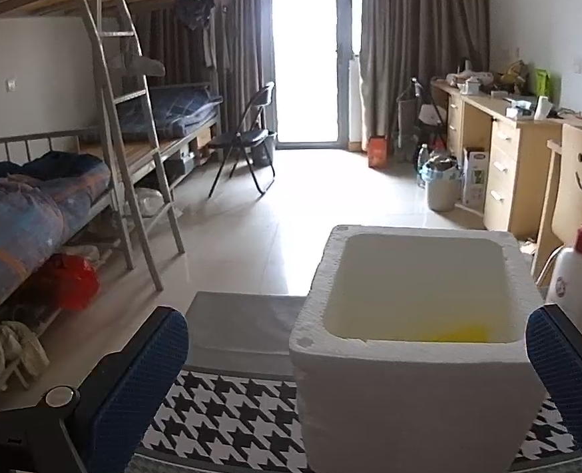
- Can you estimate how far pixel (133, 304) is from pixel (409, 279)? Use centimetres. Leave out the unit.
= 170.2
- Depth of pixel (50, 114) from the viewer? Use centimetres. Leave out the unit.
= 257.5
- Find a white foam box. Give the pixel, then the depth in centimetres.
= (412, 365), 22.8 cm
